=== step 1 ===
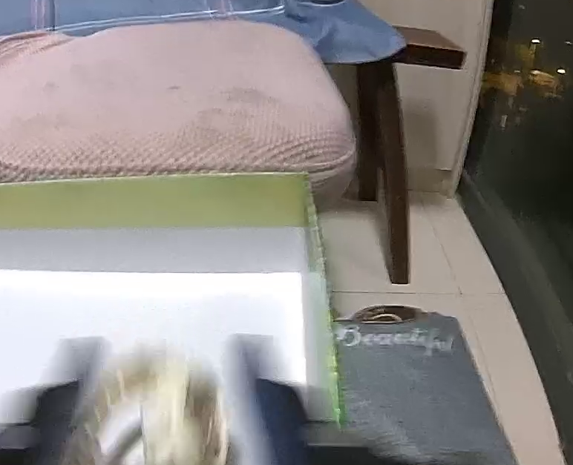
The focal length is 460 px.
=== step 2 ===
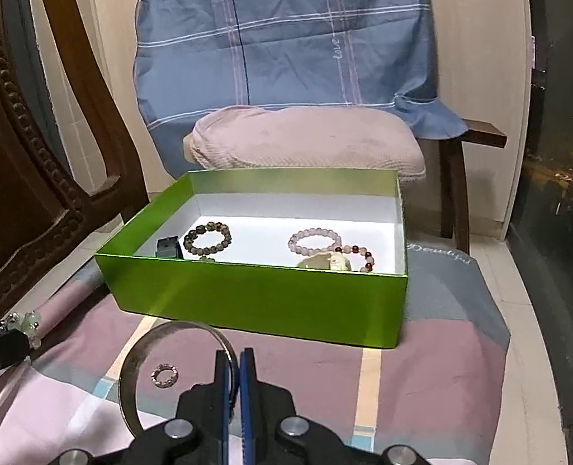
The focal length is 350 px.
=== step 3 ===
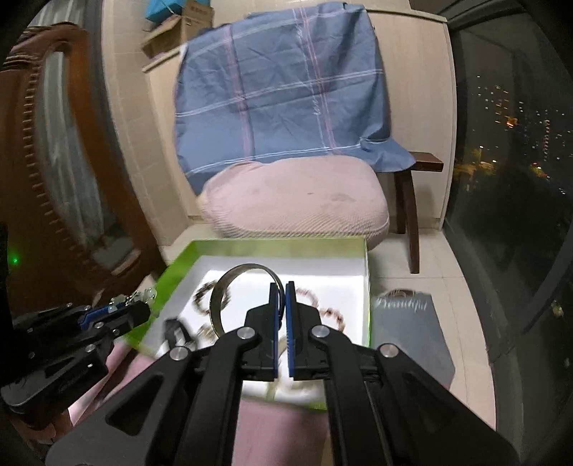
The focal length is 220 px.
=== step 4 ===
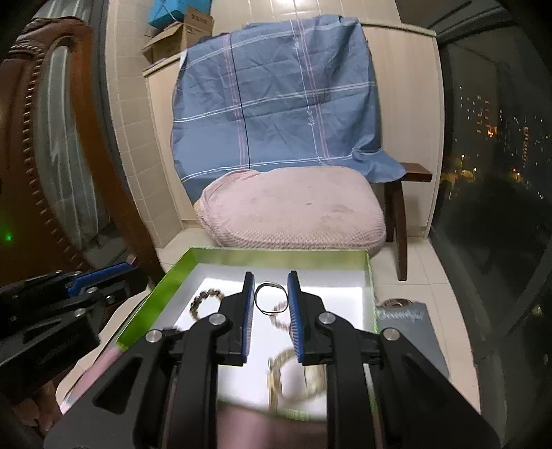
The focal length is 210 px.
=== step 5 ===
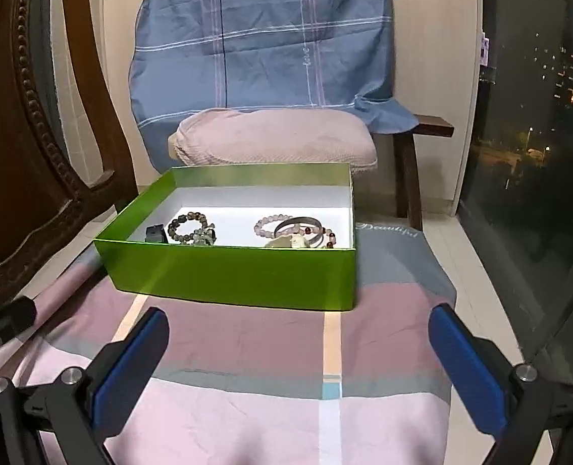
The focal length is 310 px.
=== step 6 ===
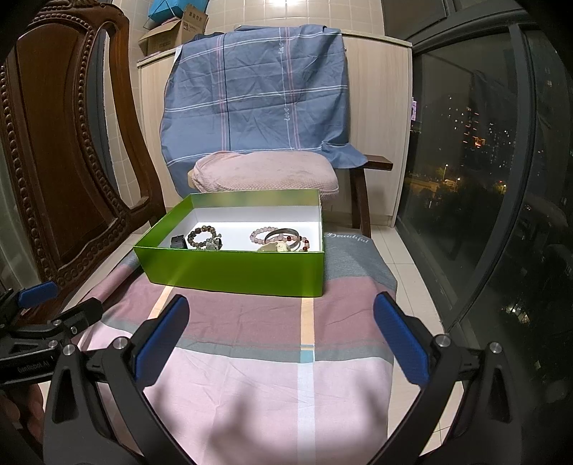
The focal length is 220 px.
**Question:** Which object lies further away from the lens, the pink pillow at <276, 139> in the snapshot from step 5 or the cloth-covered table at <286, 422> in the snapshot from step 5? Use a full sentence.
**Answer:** Of the pink pillow at <276, 139> in the snapshot from step 5 and the cloth-covered table at <286, 422> in the snapshot from step 5, the one with the larger depth is the pink pillow.

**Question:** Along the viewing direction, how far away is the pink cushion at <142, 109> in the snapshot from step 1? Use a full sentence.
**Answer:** Along the camera's viewing axis, the pink cushion at <142, 109> in the snapshot from step 1 is 307 millimeters out.

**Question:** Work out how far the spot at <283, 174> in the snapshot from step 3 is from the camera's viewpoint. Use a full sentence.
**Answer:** The camera sees the spot at <283, 174> in the snapshot from step 3 at a depth of 506 millimeters.

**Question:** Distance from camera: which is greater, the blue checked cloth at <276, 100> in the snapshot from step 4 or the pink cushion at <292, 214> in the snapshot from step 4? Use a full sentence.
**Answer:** Of the blue checked cloth at <276, 100> in the snapshot from step 4 and the pink cushion at <292, 214> in the snapshot from step 4, the more distant from the viewpoint is the blue checked cloth.

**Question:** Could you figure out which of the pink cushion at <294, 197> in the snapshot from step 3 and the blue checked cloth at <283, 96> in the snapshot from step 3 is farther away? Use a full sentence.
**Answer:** Depth comparison of the pink cushion at <294, 197> in the snapshot from step 3 and the blue checked cloth at <283, 96> in the snapshot from step 3: the farther is the blue checked cloth.

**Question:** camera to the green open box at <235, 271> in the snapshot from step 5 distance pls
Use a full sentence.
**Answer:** The green open box at <235, 271> in the snapshot from step 5 sits 273 millimeters from the camera.

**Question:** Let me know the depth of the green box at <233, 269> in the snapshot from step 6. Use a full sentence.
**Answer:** Seen from the camera, the green box at <233, 269> in the snapshot from step 6 lies at a depth of 261 millimeters.

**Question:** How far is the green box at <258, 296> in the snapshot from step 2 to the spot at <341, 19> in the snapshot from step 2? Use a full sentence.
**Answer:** The real-world distance between the green box at <258, 296> in the snapshot from step 2 and the spot at <341, 19> in the snapshot from step 2 is approximately 947 millimeters.

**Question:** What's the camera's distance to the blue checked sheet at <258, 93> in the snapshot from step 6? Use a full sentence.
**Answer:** By my estimate, the blue checked sheet at <258, 93> in the snapshot from step 6 is 896 millimeters from the camera.

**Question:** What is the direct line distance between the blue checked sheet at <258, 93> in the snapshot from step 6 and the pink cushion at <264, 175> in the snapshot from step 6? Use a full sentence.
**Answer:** Taking depth into account, the blue checked sheet at <258, 93> in the snapshot from step 6 and the pink cushion at <264, 175> in the snapshot from step 6 are 679 millimeters apart.

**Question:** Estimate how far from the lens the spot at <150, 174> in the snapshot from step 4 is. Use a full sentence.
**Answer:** The distance from the camera to the spot at <150, 174> in the snapshot from step 4 is 1078 millimeters.

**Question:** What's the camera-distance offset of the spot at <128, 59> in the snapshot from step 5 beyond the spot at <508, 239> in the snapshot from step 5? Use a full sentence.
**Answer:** The depth offset of the spot at <128, 59> in the snapshot from step 5 relative to the spot at <508, 239> in the snapshot from step 5 is 227 millimeters.

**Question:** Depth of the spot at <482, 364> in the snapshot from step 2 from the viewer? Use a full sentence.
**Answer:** The camera sees the spot at <482, 364> in the snapshot from step 2 at a depth of 229 millimeters.

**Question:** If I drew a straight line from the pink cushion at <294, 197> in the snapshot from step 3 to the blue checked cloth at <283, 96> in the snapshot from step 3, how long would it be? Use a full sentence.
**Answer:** The distance separating the pink cushion at <294, 197> in the snapshot from step 3 and the blue checked cloth at <283, 96> in the snapshot from step 3 is roughly 623 millimeters.

